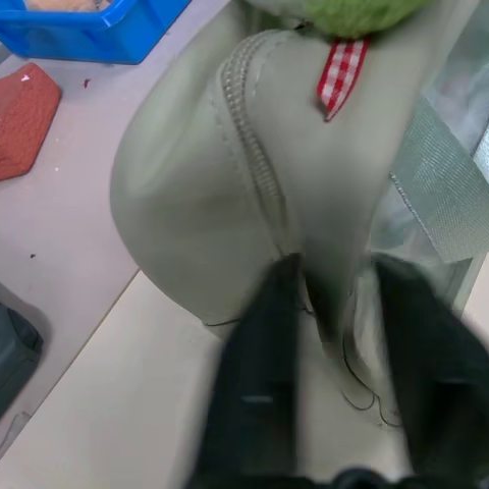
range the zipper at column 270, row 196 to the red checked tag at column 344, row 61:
0.035 m
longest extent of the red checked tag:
0.016 m
